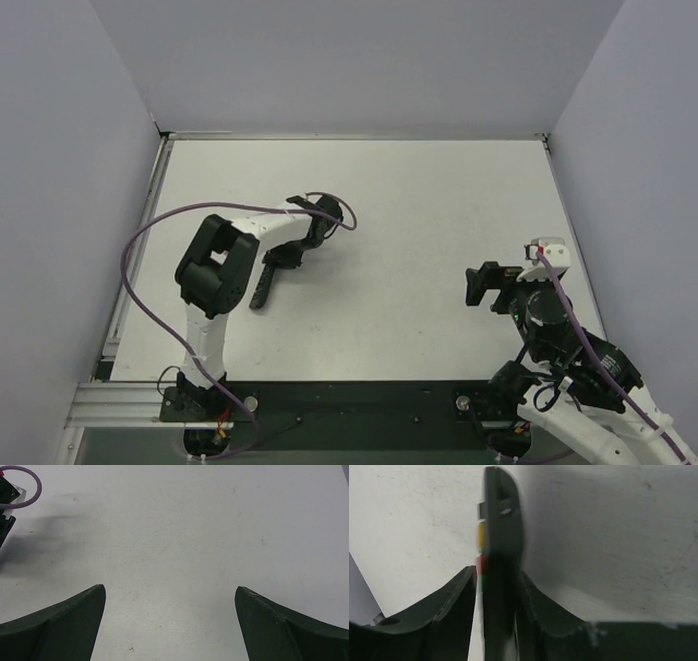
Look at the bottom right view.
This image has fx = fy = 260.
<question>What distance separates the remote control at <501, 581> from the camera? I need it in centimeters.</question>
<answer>11.3</answer>
